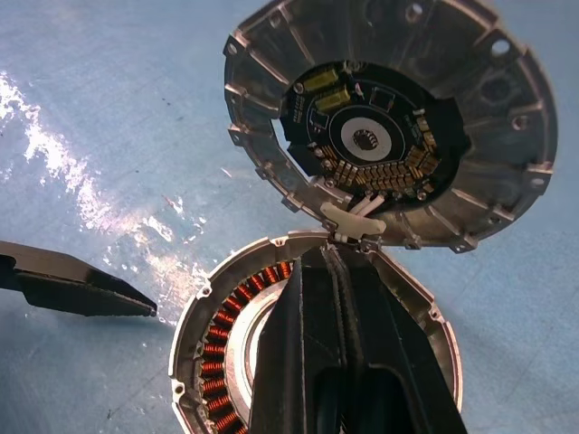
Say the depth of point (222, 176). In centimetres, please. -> Approx. 21.7cm
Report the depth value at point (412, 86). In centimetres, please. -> Approx. 8.7cm
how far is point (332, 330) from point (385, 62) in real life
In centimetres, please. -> Approx. 6.2cm
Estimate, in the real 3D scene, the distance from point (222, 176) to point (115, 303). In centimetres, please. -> Approx. 9.7cm
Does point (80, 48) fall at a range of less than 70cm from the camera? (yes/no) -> Yes
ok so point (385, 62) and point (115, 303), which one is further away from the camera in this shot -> Point (115, 303)
